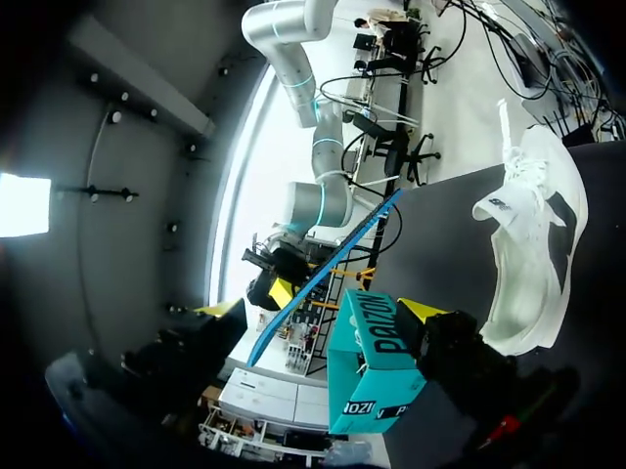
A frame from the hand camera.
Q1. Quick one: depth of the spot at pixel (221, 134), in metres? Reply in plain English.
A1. 2.95 meters.

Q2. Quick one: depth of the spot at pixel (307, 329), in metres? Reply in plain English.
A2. 3.20 meters.

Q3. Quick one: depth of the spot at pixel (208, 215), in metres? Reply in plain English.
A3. 3.08 meters.

